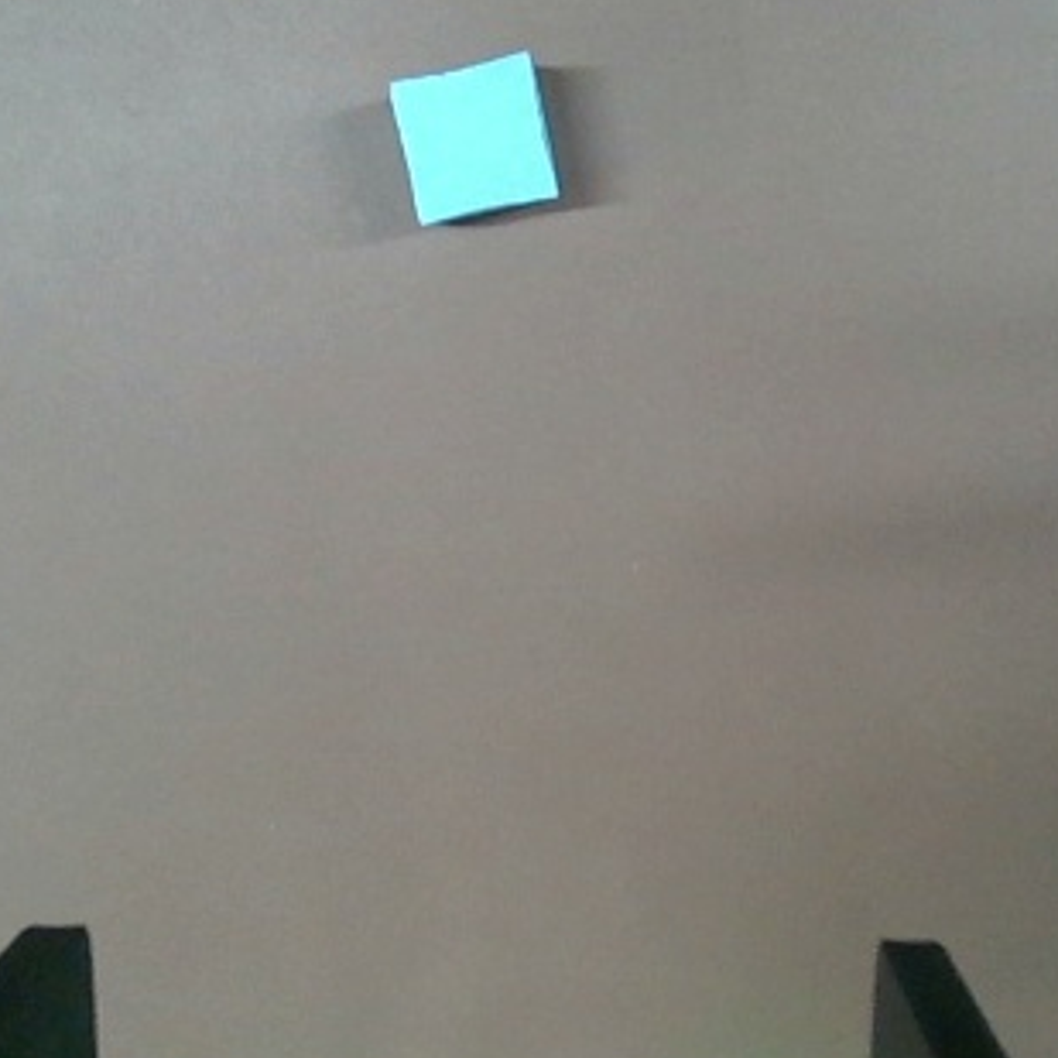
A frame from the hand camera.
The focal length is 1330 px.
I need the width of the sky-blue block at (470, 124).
Maybe 2.3in.
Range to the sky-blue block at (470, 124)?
Somewhere near 21.5in.
